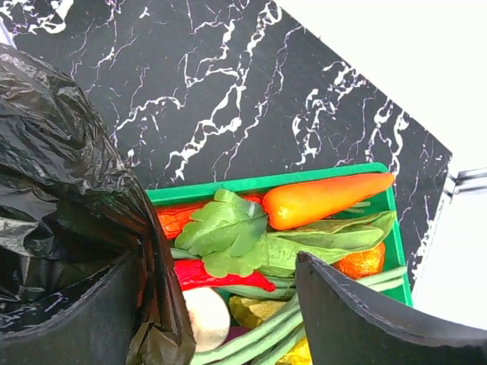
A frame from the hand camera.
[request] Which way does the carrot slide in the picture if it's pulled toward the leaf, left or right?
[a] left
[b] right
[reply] a
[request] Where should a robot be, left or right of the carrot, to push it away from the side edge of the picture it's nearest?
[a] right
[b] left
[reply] a
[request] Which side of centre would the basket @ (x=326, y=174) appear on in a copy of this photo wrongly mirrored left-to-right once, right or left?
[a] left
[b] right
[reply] a
